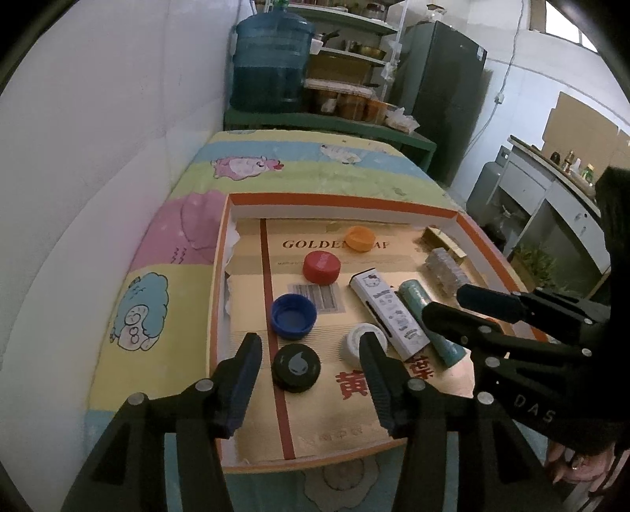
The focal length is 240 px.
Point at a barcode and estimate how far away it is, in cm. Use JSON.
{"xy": [327, 297], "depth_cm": 18.5}
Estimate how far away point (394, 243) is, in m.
0.26
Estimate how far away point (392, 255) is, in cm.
23.9
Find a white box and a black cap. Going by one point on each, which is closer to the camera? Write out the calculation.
White box: pixel (397, 322), depth ≈ 16.7 cm
Black cap: pixel (296, 365), depth ≈ 13.6 cm
Depths: 13.6 < 16.7
Closer: black cap
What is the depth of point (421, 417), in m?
0.06
